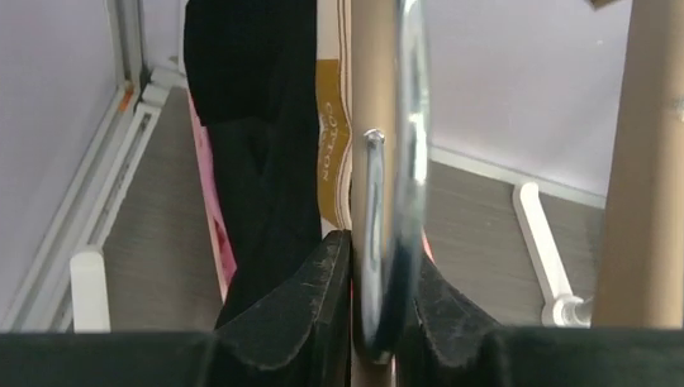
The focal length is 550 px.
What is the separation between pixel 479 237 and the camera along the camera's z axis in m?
0.69

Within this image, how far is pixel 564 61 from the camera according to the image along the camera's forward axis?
0.59 m

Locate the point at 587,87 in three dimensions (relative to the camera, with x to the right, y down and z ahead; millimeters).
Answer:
(284, -123, 613)

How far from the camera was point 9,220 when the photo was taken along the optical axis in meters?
0.50

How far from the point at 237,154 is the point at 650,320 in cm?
43.0

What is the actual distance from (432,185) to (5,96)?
470mm

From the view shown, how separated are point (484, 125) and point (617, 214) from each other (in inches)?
21.43

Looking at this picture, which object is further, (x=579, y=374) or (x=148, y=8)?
(x=148, y=8)

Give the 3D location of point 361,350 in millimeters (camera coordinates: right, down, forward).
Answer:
(4, 32, 112)

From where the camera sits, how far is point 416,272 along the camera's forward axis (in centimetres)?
10.4

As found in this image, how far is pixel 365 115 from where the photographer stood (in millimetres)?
117

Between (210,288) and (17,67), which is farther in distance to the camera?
(210,288)

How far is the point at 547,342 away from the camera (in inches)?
1.35

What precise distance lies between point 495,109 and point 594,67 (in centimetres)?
12.7

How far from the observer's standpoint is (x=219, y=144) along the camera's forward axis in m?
0.53

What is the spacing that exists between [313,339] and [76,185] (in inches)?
24.22

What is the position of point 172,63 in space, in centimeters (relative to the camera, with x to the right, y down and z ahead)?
(-21.0, -16.3, 69.4)

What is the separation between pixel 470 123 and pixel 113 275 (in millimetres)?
452

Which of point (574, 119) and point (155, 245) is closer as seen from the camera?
point (155, 245)

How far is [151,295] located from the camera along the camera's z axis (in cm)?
55.9

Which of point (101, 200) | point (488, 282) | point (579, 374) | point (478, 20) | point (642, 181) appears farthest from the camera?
point (488, 282)

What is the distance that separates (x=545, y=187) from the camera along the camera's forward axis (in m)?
0.76

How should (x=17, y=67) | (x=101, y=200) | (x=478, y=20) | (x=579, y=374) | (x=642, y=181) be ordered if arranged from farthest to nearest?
(x=101, y=200), (x=478, y=20), (x=17, y=67), (x=642, y=181), (x=579, y=374)
